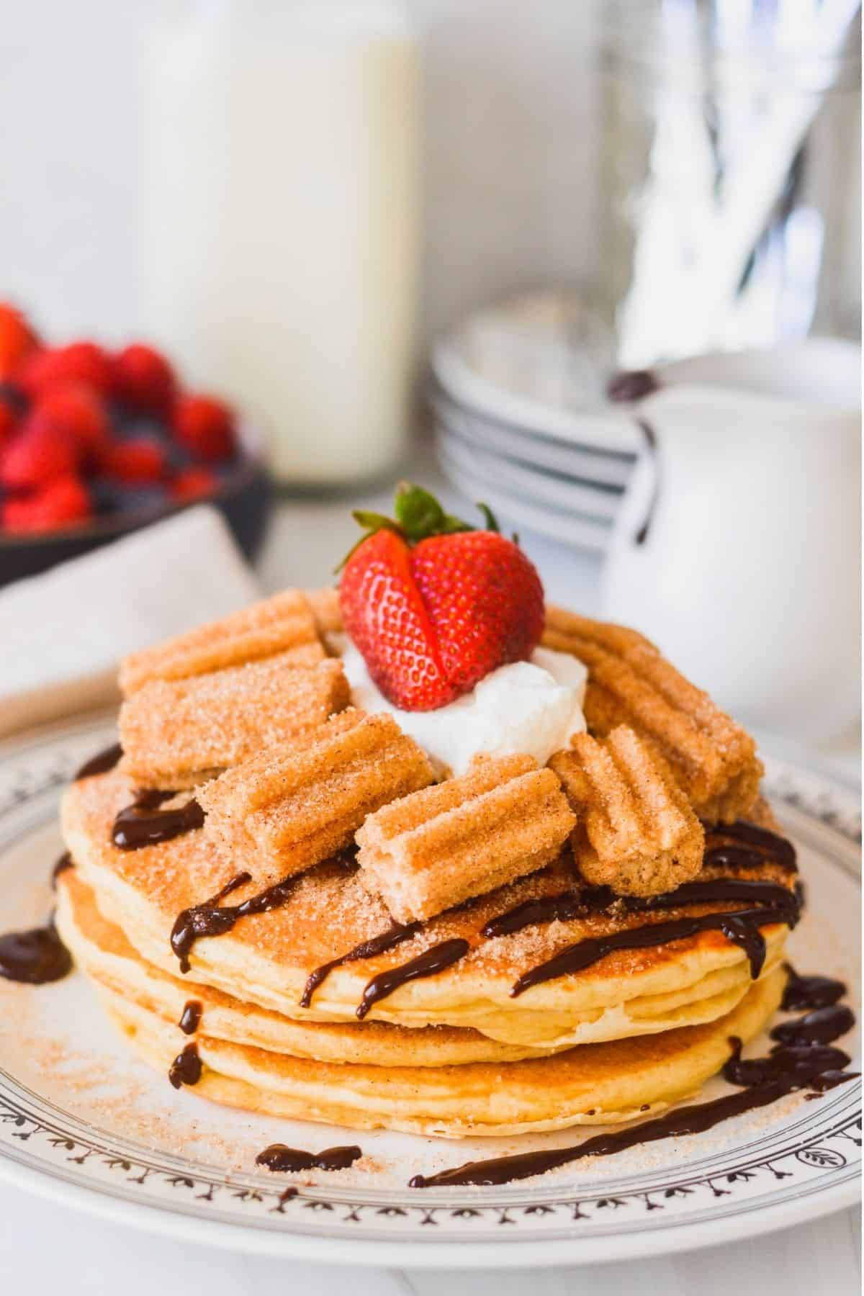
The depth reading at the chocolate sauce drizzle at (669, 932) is 34.4cm.
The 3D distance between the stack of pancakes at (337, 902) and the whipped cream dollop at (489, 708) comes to 4.2cm.
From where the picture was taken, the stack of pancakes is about 34.3cm away.
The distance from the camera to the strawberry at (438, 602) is 36.3cm.
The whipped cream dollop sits 35.8cm from the camera.
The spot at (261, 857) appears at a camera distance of 34.3cm.
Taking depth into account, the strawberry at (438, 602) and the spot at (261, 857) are 5.3cm apart.
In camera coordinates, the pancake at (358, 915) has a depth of 34.0cm.
